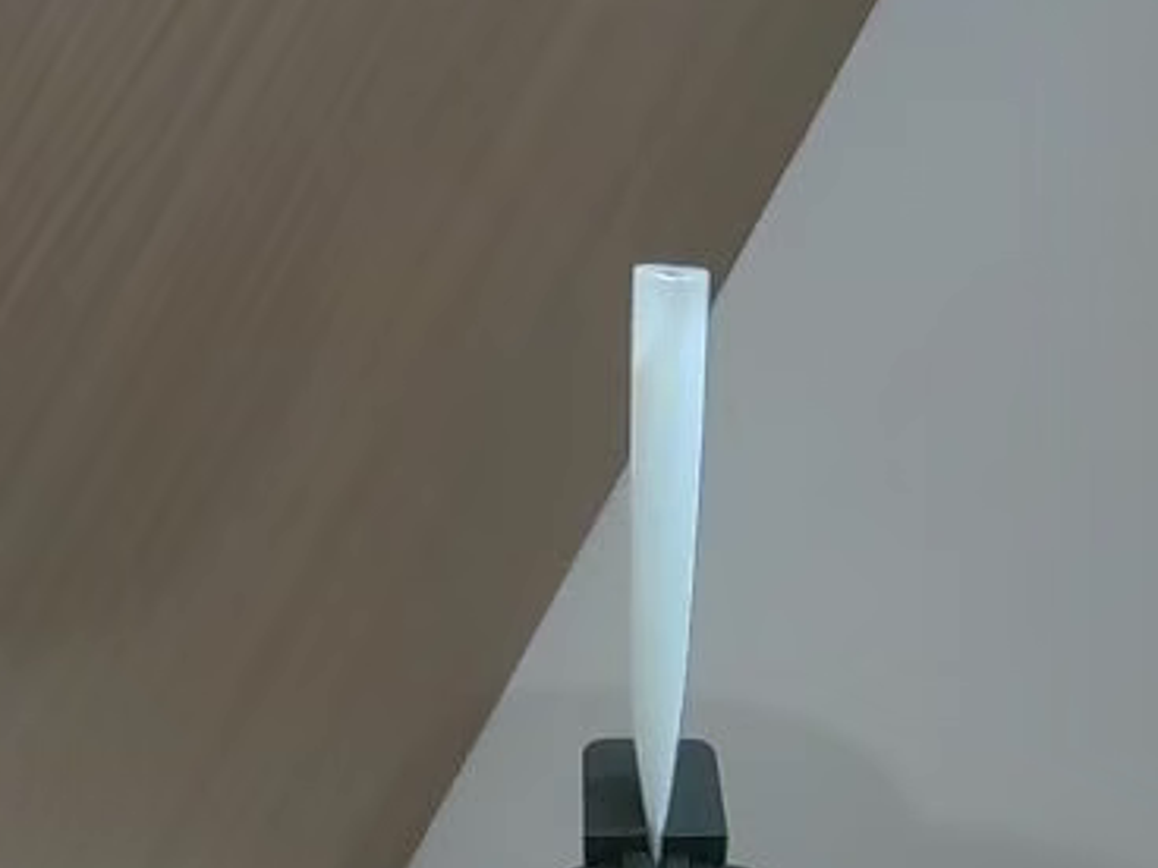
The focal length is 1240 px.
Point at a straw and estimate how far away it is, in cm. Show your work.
Pixel: (665, 533)
Opposite edges: (659, 841), (671, 265)
Span in the image = sqrt((671 - 659)^2 + (841 - 265)^2) = 576 px
Physical span: about 7.3 cm
Distance from the camera = focal length * physical span / span in the image = 1240 * 7.3 / 576 = 15.7 cm
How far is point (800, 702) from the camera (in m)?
0.69
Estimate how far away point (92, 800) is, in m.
0.42
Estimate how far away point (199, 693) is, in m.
0.45
